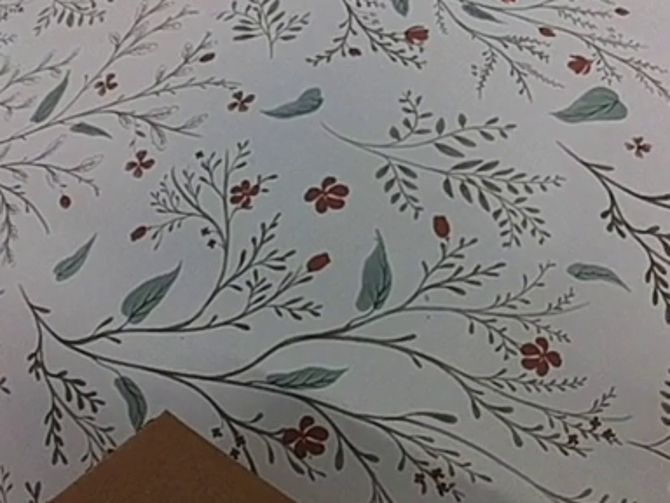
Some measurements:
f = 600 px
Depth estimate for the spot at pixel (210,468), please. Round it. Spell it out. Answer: Sixteen centimetres
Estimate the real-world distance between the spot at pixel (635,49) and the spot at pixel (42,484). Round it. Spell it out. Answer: Thirty-three centimetres
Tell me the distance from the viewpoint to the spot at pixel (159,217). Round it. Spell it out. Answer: Twenty-five centimetres
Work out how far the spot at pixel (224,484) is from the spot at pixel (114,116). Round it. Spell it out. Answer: Twenty centimetres
